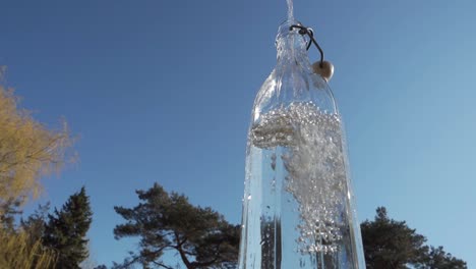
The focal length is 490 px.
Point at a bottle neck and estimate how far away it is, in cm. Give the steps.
Location: (290, 44)
Edge pixels: (285, 21), (294, 62)
Size in pixels = sqrt((294 - 285)^2 + (62 - 21)^2) = 42 px
True size: about 4.0 cm
Distance from the camera = focal length * true size / size in pixels = 490 * 4.0 / 42 = 46.7 cm
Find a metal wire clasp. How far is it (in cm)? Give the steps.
Location: (311, 39)
Edge pixels: (297, 24), (323, 57)
Size in pixels = sqrt((323 - 297)^2 + (57 - 24)^2) = 42 px
True size: about 4.0 cm
Distance from the camera = focal length * true size / size in pixels = 490 * 4.0 / 42 = 46.7 cm
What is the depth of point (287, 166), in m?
0.40
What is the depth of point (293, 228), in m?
0.38
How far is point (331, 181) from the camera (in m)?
0.41
